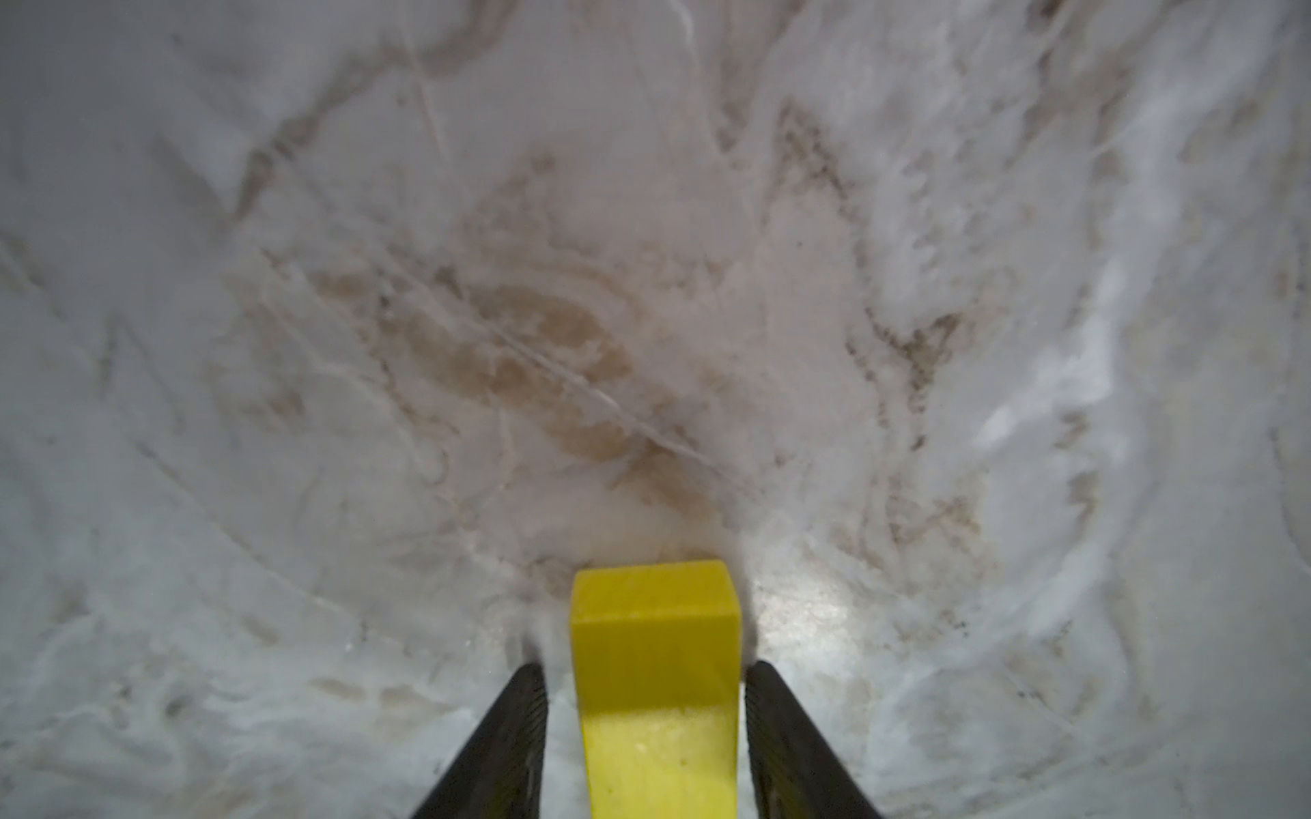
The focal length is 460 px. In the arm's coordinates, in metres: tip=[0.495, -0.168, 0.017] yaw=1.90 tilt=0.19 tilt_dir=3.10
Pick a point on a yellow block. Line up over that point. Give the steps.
Yellow block: at (653, 616)
Spot straight below the gripper: (647, 684)
Offset right in the image ≈ 0.001 m
Offset up in the image ≈ 0.026 m
Image right, in the arm's axes = (cos(yaw), sin(yaw)) = (cos(1.90), sin(1.90)) = (-0.323, 0.946)
Image up, in the arm's axes = (-sin(yaw), cos(yaw)) = (-0.946, -0.323)
Move = offset right × image right + offset up × image up = 0.001 × (-0.323, 0.946) + 0.026 × (-0.946, -0.323) = (-0.025, -0.007) m
Target = tip + move = (0.495, -0.168) + (-0.025, -0.007) = (0.470, -0.175) m
Distance to move = √((-0.025)² + (-0.007)²) = 0.026 m
Lined up before the move (within 0.02 m)? 0.026 ≥ 0.02, so no
